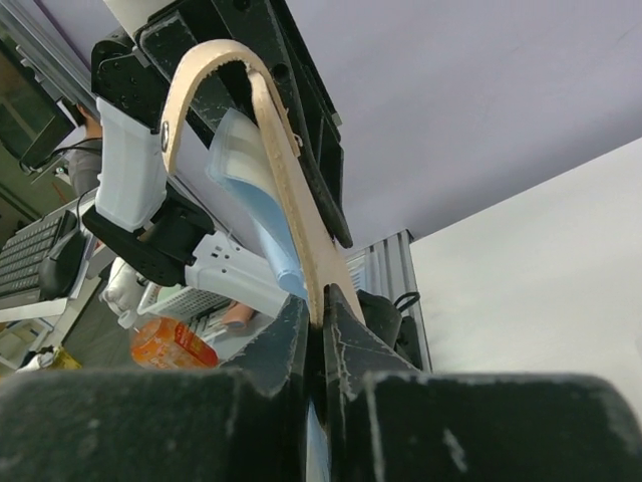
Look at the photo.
Query: Work out how far the spot at (477, 28) is from the camera's viewpoint. Answer in cm. No need to be exact.
Result: Its depth is about 60 centimeters.
Query: Of the two, the spot at (504, 221) and the spot at (610, 337), which is closest to the camera?
Result: Should be the spot at (610, 337).
Query: The spot at (69, 90) closer than 100 centimeters to the lens? Yes or no?
Result: yes
Query: Of the spot at (31, 187) and the spot at (468, 344), which one is farther from the camera?
Result: The spot at (31, 187) is further.
Query: How far is it from the spot at (477, 28) over to the spot at (610, 337)? Answer in cm. No need to be exact.
Result: roughly 43 centimeters
Query: Tell me if the spot at (589, 219) is beyond 140 centimeters from the camera. Yes or no?
Result: no
